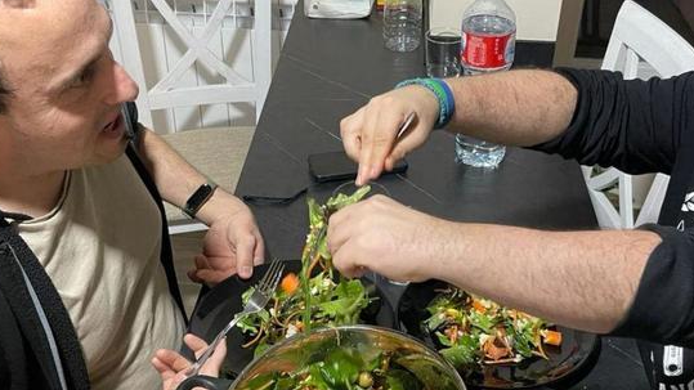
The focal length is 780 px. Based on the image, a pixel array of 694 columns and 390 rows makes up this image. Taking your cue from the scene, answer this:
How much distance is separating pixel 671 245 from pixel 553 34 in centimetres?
141

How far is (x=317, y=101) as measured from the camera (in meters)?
1.87

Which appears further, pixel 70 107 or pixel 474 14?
pixel 474 14

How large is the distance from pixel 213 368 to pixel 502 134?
0.64 meters

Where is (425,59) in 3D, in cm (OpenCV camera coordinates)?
(21, -35, 205)

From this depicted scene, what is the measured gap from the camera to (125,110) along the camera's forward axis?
1447 mm

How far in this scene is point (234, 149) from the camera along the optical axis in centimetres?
237

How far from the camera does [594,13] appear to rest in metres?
2.53

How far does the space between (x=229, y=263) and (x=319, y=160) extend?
0.30m

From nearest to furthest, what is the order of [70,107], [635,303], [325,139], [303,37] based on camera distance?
[635,303] → [70,107] → [325,139] → [303,37]

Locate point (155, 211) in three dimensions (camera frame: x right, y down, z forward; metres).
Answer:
(-0.36, 0.03, 1.50)

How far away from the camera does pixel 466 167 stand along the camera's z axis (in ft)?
5.33

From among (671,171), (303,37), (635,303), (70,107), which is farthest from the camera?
(303,37)

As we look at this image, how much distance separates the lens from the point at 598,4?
2514 millimetres

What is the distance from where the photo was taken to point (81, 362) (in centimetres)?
121

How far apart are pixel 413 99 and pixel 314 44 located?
96cm

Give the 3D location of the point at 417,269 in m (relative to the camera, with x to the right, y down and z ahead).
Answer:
(0.08, 0.09, 0.88)

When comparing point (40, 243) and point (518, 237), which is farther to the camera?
point (40, 243)

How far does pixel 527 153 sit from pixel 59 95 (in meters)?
0.97

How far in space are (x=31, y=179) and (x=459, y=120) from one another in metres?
0.69

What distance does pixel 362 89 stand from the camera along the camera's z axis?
1920mm

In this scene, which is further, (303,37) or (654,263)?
(303,37)

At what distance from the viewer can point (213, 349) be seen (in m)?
1.13
